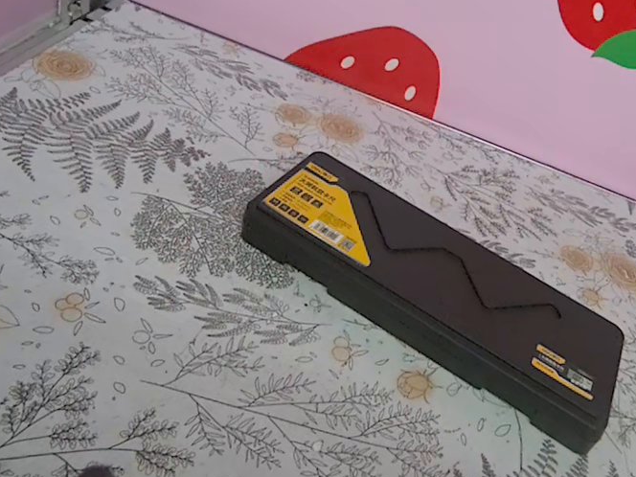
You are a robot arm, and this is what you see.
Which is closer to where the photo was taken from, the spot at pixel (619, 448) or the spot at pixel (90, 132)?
Going with the spot at pixel (619, 448).
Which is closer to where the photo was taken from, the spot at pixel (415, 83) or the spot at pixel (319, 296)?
Going with the spot at pixel (319, 296).
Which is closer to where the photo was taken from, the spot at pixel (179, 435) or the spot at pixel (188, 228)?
Going with the spot at pixel (179, 435).
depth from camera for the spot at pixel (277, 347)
It's about 0.383 m away.
